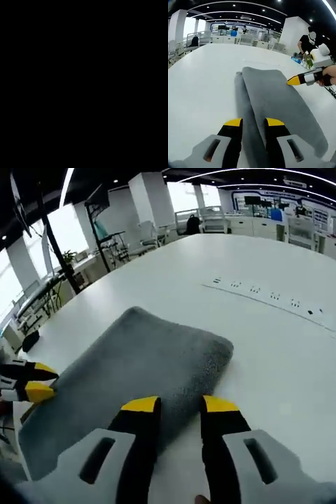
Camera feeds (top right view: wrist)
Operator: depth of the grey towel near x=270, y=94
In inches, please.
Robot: Its depth is about 7.4 in.
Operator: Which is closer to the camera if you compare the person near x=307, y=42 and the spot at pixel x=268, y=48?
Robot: The person near x=307, y=42 is the nearer one.
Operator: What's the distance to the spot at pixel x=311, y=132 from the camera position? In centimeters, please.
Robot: About 9.2 cm.
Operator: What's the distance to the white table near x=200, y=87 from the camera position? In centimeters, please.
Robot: Looks like 17.9 cm.
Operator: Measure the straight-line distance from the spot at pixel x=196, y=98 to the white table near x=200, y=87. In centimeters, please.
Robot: Close to 4.2 cm.
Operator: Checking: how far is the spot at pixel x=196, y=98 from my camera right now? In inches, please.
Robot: It's roughly 5.8 in from the lens.
